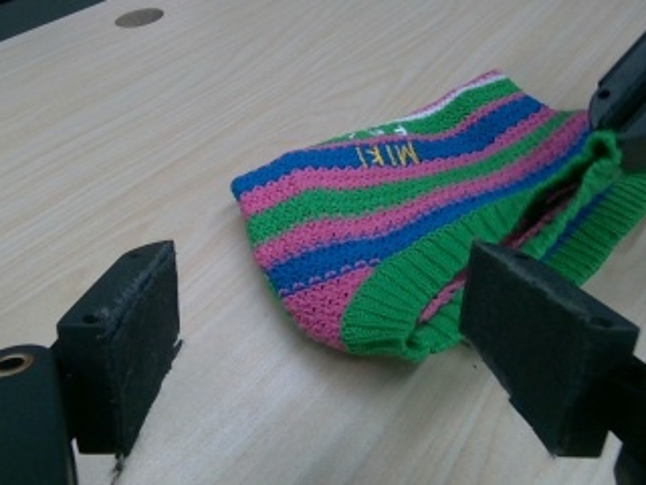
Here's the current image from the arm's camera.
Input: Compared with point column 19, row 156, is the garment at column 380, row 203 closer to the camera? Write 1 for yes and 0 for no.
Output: 1
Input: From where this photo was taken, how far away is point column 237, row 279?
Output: I'd say 199 mm.
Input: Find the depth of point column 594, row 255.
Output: 187 mm.
